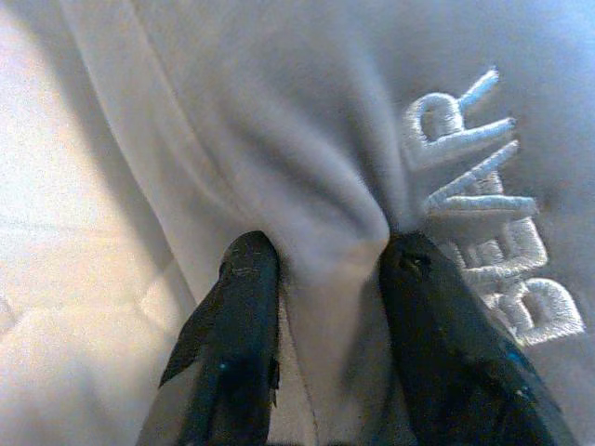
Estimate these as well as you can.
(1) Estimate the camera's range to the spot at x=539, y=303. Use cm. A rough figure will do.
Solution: 8 cm
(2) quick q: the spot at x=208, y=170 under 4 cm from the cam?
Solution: no
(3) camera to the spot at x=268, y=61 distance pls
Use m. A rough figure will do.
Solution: 0.08 m
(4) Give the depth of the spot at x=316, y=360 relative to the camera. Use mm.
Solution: 88 mm
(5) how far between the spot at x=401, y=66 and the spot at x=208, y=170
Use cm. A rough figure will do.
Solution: 5 cm
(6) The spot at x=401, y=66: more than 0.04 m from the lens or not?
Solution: yes
